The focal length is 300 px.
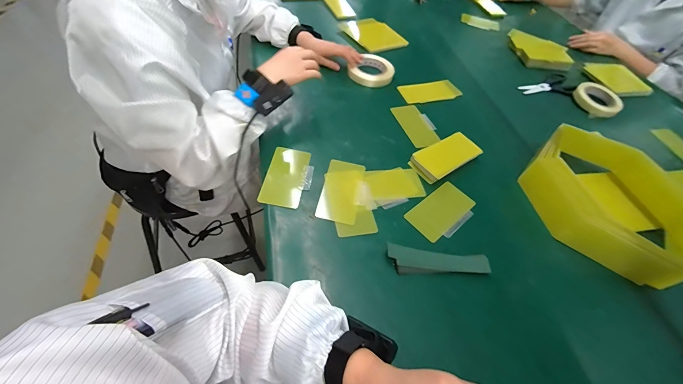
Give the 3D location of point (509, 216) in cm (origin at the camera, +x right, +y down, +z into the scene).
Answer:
(31.4, 4.7, 56.5)

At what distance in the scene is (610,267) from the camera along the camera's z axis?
0.514 meters

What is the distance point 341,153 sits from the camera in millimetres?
625

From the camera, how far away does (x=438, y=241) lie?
516 millimetres

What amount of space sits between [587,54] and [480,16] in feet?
1.291

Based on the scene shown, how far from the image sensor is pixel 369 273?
464mm

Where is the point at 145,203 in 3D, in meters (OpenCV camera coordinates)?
(-0.472, 0.028, 0.726)

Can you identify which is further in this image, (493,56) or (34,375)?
(493,56)

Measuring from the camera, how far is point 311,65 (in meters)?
0.616

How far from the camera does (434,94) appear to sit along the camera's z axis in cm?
78.8

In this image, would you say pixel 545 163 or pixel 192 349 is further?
pixel 545 163

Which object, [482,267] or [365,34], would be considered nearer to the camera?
[482,267]

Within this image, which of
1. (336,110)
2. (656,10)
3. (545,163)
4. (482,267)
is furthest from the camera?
(656,10)

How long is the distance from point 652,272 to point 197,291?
0.669 m

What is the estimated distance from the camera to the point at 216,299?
33.8cm

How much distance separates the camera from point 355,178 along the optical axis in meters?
0.570

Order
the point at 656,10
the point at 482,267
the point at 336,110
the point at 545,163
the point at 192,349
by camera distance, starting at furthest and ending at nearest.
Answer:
the point at 656,10, the point at 336,110, the point at 545,163, the point at 482,267, the point at 192,349

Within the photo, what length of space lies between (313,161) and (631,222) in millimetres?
620

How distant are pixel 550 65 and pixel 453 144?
57.3 cm

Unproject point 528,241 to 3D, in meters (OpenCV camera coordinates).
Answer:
(0.330, 0.088, 0.533)

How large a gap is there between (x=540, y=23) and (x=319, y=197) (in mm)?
1573

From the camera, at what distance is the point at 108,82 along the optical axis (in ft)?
1.616

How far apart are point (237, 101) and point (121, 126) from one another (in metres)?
0.190
